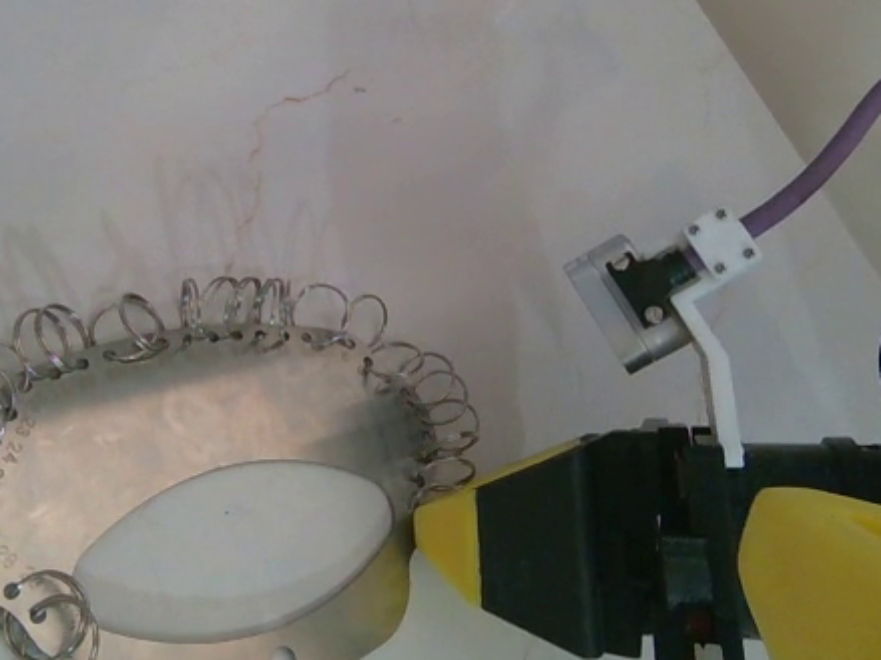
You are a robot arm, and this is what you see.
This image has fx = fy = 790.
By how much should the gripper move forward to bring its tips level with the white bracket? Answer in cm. 13.8 centimetres from the fingertips.
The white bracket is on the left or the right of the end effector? Should be right.
